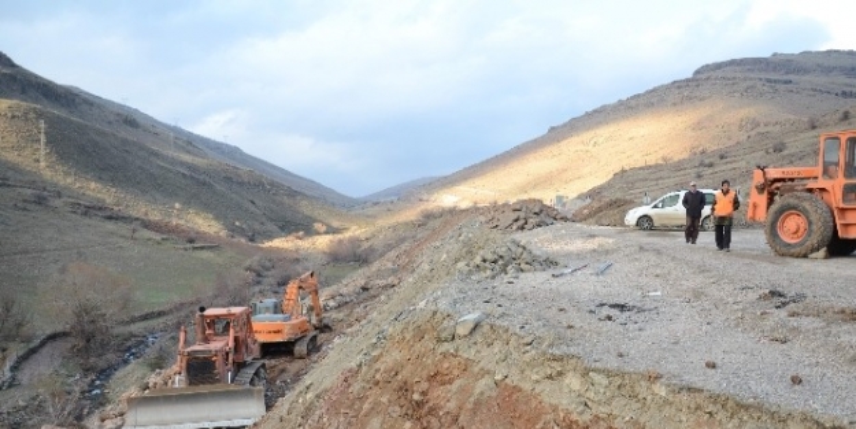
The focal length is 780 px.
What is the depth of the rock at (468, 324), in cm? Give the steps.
Edges: (480, 311), (457, 337)
Actual span ≈ 38.4 cm
Span in the image = sqrt((480 - 457)^2 + (337 - 311)^2) = 35 px
Depth = focal length * actual span / span in the image = 780 * 38.4 / 35 = 855.8 cm
